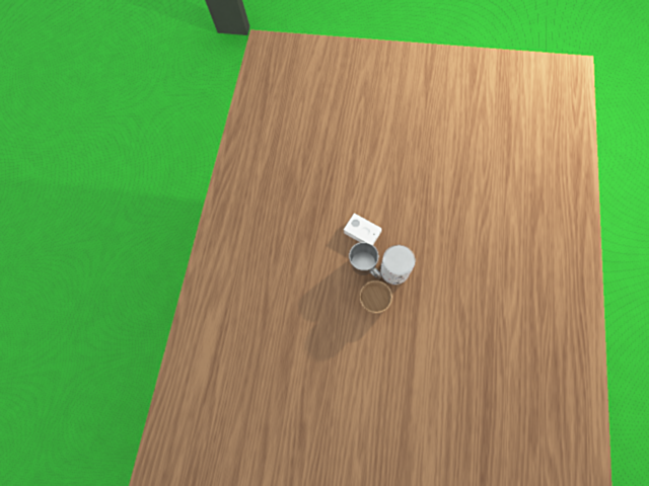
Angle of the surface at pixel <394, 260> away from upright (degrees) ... 90
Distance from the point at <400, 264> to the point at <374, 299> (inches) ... 5.3
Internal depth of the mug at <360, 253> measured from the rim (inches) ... 2.5
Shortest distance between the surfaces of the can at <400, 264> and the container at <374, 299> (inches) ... 0.6
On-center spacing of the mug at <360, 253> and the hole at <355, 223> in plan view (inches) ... 4.1
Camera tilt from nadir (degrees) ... 19
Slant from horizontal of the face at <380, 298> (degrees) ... 1
